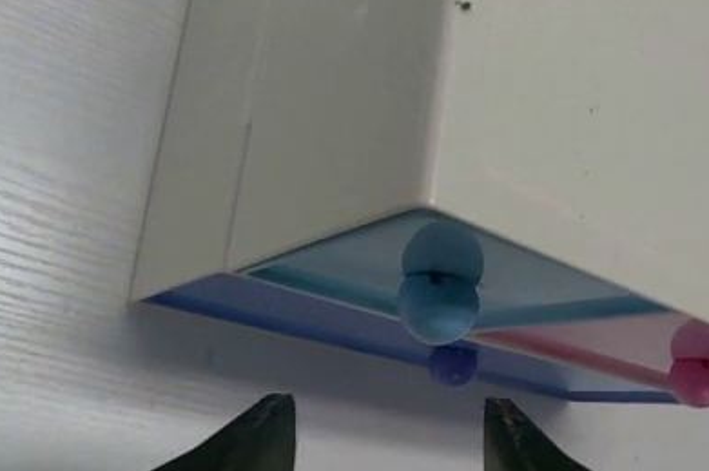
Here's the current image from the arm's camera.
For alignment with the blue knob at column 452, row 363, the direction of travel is right.
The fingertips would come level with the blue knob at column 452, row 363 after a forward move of 8.0 centimetres.
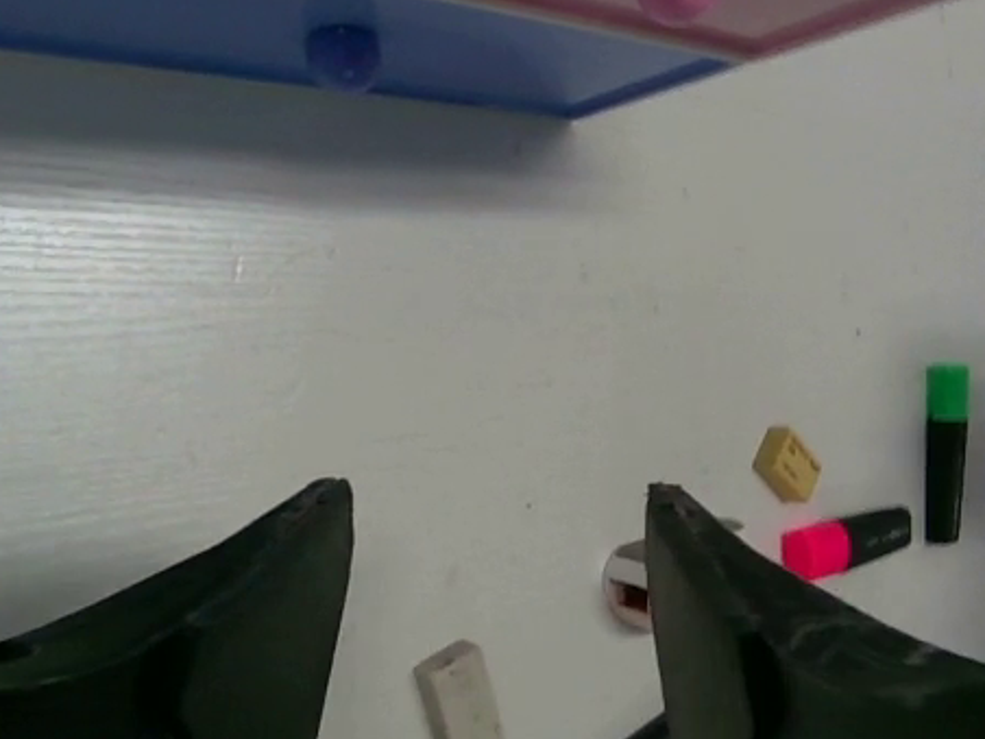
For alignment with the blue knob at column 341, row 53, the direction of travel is left.
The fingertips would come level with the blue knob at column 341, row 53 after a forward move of 12.3 centimetres.
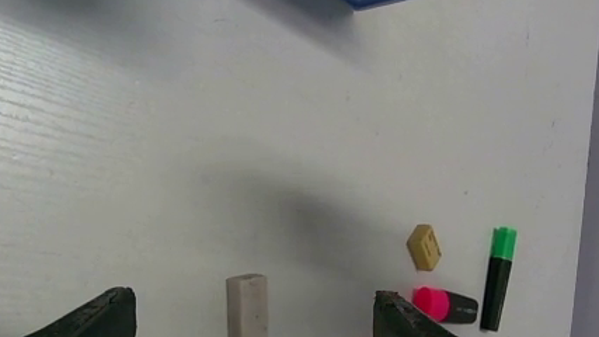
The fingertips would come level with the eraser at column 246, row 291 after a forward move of 8.6 centimetres.
